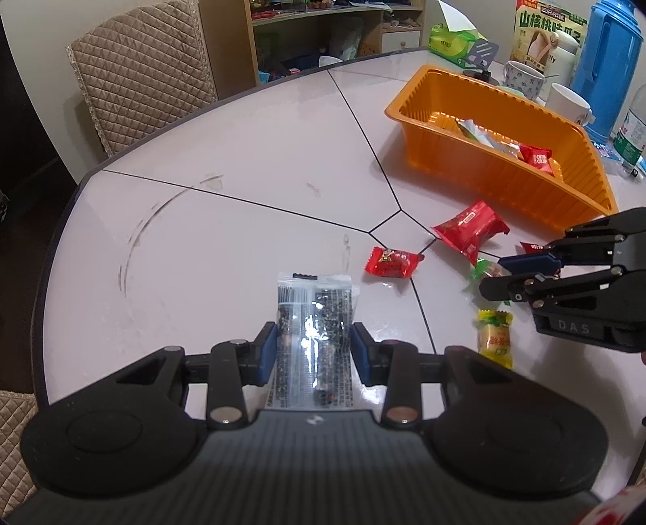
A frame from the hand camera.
Q: Depth check: is the spot at x=183, y=160 in front of the spot at x=205, y=268 from the camera's point of view?
Options: Yes | No
A: No
Q: The spot at x=388, y=27 is how far from the camera?
Options: 73.5 inches | 39.1 inches
A: 39.1 inches
Q: So how far away from us is the spot at x=76, y=165 in this picture?
Options: 36.6 inches | 8.6 inches | 17.7 inches
A: 36.6 inches
Q: The spot at x=203, y=314 from the spot at x=66, y=293, distance?
Options: 3.6 inches | 6.9 inches | 1.9 inches | 1.0 inches
A: 6.9 inches
